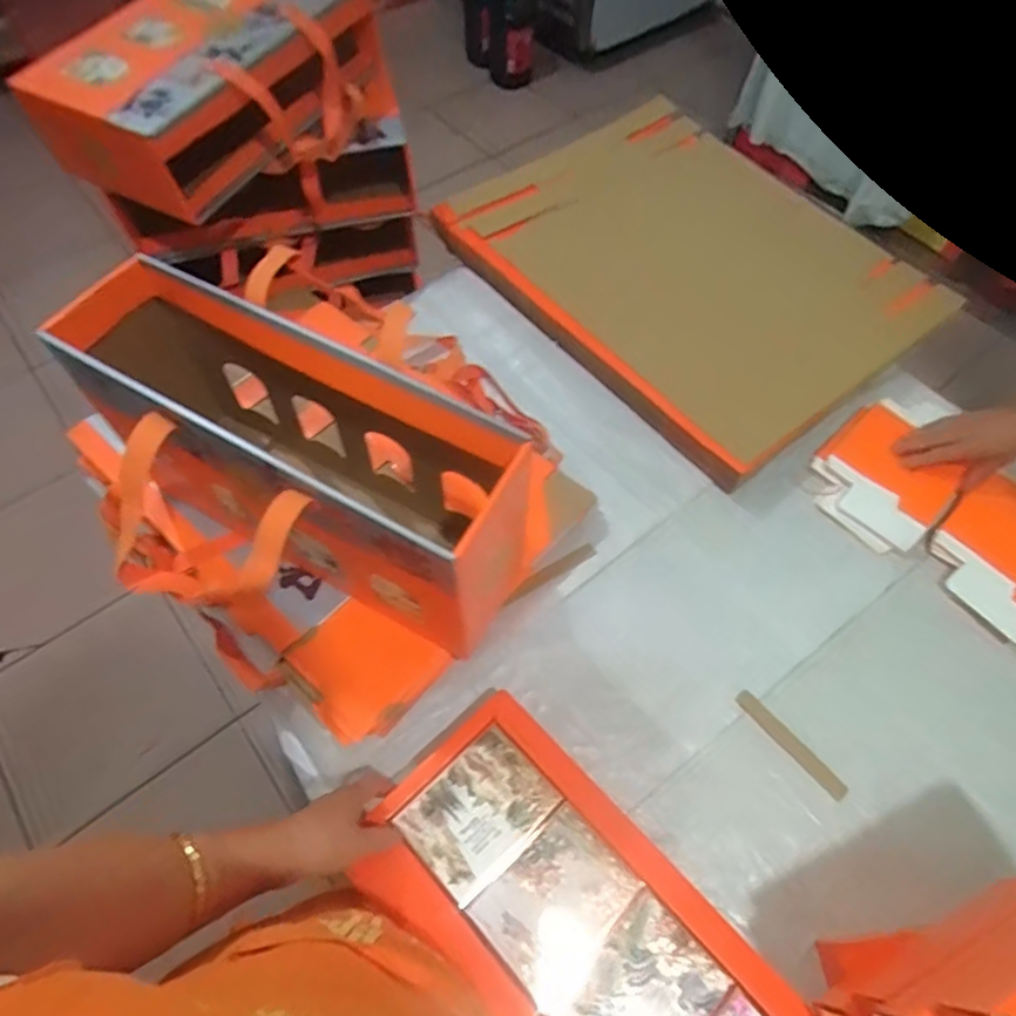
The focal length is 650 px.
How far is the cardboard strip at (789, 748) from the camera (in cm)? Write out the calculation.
Endpoints: (738, 693), (845, 796)
Actual span ≈ 15.6 cm
Span in the image = sqrt((845 - 738)^2 + (796 - 693)^2) = 149 px
Distance from the camera = focal length * actual span / span in the image = 650 * 15.6 / 149 = 68.1 cm
